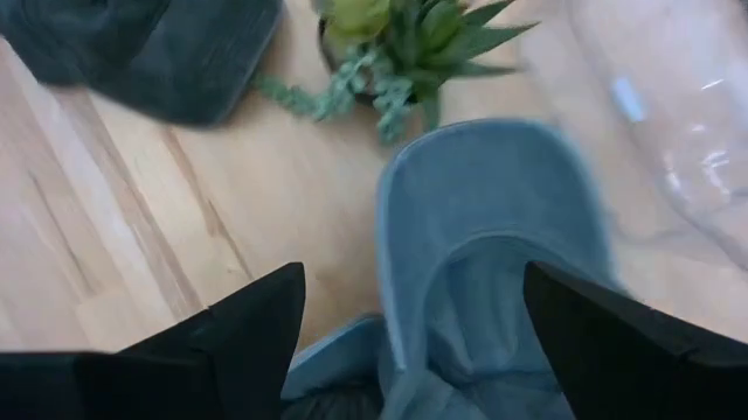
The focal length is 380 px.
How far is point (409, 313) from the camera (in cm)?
23.7
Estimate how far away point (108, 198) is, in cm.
31.2
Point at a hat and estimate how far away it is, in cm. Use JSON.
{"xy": [165, 53], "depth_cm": 28.1}
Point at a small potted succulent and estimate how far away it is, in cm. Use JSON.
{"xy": [399, 44], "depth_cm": 23.1}
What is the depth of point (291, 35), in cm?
32.0
